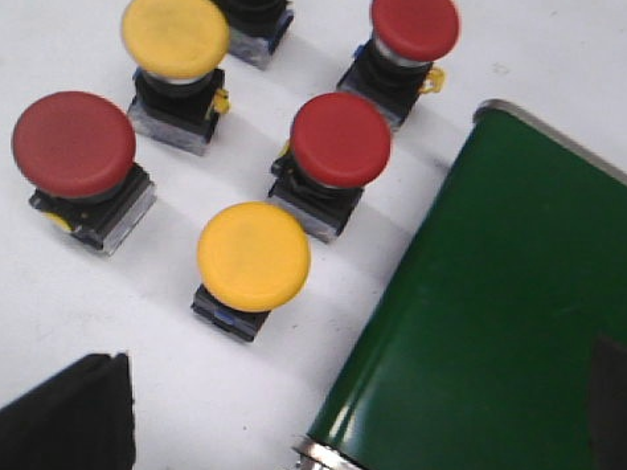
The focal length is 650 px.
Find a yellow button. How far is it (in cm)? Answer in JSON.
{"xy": [254, 256], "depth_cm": 21.6}
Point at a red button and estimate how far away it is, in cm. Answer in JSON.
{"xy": [72, 139], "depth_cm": 21.5}
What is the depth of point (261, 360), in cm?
28.1
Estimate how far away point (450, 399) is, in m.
0.224
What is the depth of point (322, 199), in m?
0.266
